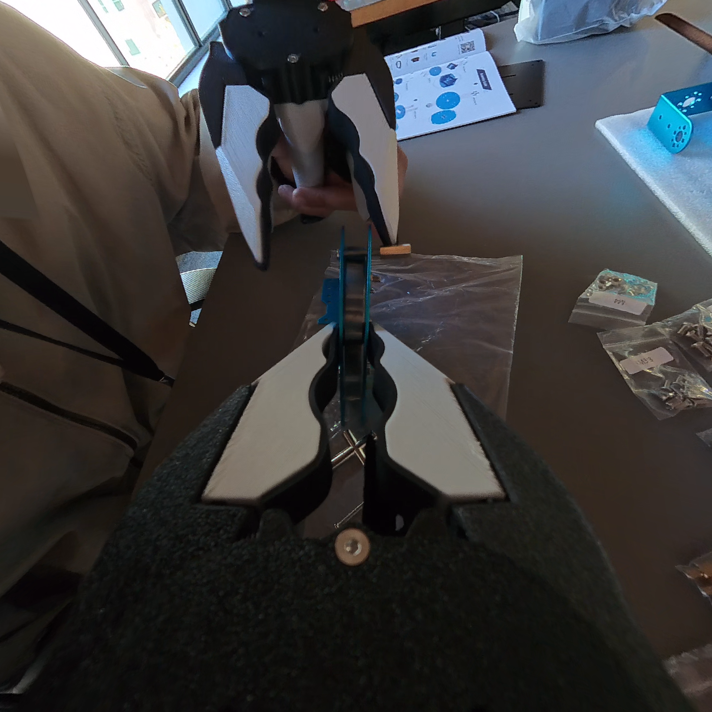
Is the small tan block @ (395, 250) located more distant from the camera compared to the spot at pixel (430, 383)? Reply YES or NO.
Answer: YES
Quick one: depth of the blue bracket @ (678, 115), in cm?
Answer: 26.4 centimeters
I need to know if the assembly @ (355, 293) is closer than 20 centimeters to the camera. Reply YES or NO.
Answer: YES
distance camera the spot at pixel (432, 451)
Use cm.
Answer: 7.3 centimeters
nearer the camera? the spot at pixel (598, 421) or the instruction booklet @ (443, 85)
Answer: the spot at pixel (598, 421)
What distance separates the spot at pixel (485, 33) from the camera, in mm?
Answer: 516 millimeters
